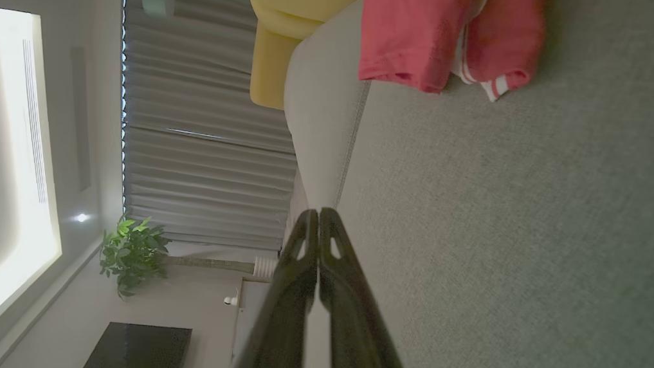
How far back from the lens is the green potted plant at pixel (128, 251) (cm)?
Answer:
309.9 cm
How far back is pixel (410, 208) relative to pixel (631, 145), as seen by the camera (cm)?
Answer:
12.8 cm
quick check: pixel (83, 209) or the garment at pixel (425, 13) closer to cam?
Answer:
the garment at pixel (425, 13)
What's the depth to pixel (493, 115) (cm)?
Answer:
17.8 cm
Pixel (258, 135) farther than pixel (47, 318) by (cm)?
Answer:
119.1 cm
